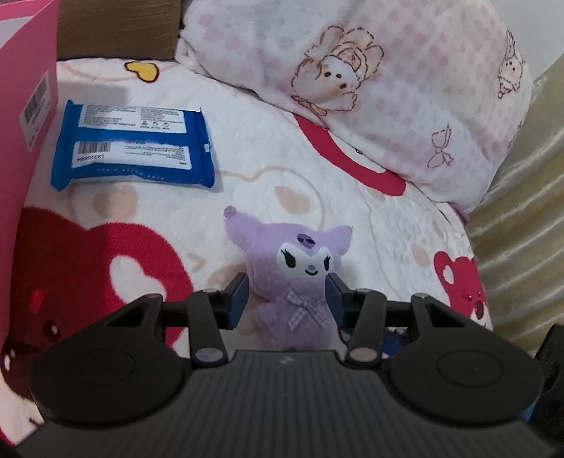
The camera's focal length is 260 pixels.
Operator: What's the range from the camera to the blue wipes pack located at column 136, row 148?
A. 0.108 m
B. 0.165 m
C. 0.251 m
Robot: B
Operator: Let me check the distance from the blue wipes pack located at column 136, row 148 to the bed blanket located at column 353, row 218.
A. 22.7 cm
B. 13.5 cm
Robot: A
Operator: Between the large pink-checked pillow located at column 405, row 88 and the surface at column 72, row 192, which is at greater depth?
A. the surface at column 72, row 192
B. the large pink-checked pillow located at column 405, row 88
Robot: B
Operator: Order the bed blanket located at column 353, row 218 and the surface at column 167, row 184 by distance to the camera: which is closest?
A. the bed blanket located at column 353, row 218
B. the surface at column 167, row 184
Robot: B
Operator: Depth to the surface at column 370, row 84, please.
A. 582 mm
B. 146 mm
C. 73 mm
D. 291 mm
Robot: D
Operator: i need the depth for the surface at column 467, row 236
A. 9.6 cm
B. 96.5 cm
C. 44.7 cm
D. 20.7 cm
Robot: C
